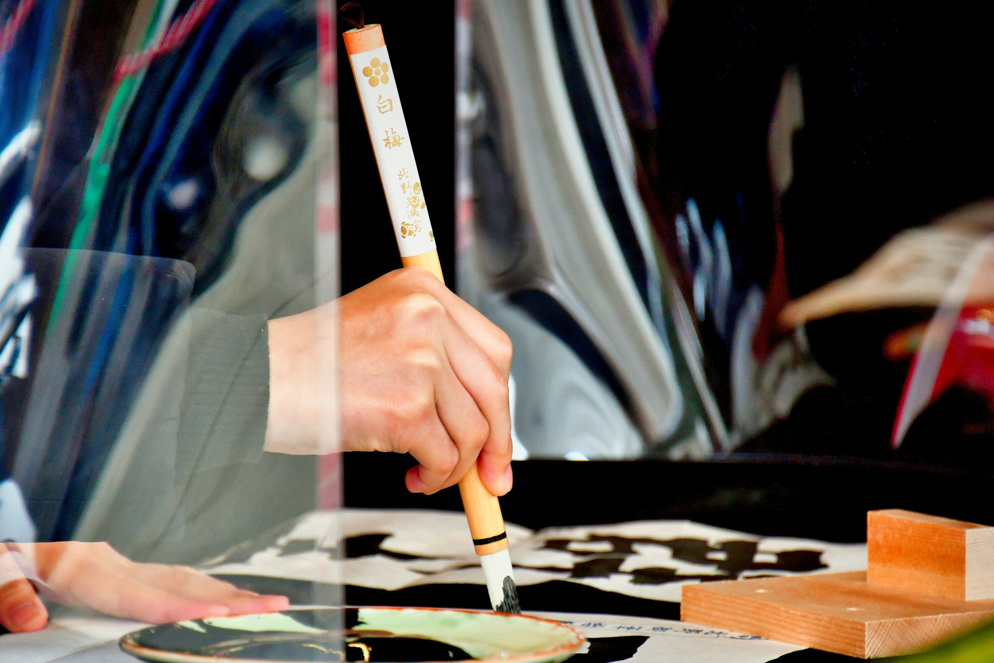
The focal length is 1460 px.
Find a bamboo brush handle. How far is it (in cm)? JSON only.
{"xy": [472, 482], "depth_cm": 67.0}
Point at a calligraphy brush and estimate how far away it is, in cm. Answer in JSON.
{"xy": [419, 256], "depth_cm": 66.4}
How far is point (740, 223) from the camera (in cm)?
99.7
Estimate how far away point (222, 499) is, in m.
0.504
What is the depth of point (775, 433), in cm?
98.8
